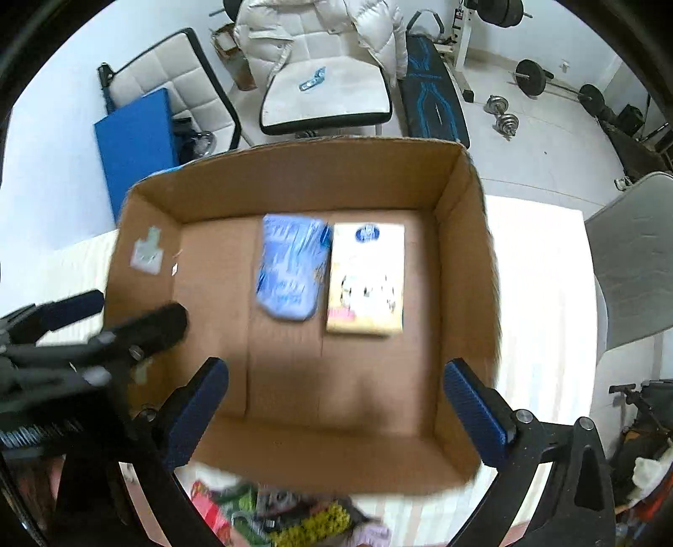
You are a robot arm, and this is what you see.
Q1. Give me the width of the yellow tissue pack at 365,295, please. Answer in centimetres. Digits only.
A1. 6.3

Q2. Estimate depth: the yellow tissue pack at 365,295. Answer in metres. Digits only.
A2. 0.214

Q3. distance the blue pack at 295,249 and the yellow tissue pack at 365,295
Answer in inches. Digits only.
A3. 3.1

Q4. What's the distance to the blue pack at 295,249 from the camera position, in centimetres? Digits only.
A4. 24.1

